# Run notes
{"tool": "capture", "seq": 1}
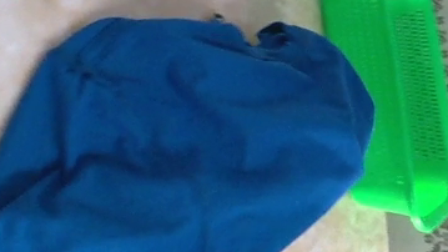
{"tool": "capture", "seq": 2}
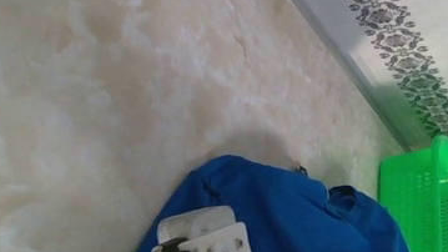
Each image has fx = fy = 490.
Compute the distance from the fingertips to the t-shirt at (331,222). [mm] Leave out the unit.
413
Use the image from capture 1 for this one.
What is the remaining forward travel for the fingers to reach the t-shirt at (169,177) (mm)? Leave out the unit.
187
